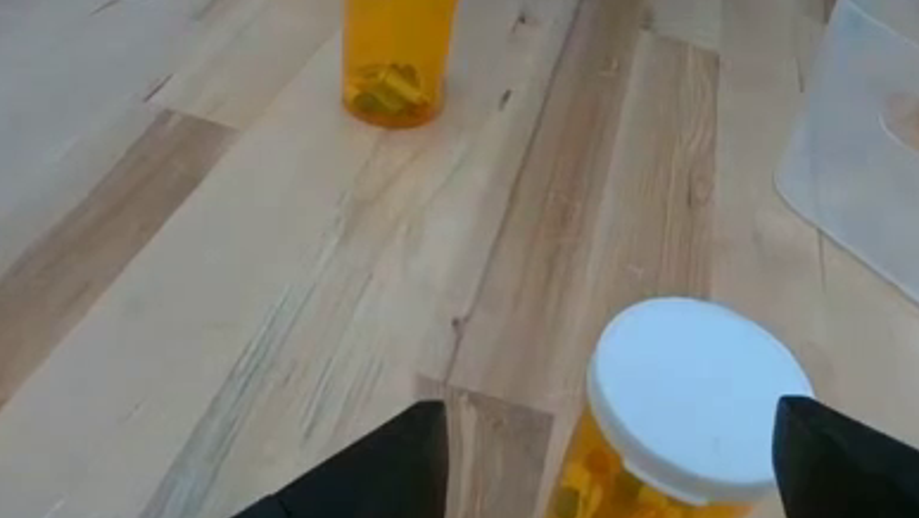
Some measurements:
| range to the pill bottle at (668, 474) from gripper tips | 0.037 meters |
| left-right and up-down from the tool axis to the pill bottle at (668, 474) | 0.012 meters right; 0.023 meters down |
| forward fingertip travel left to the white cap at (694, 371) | 0.045 meters |
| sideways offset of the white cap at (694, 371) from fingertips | 0.019 meters right |
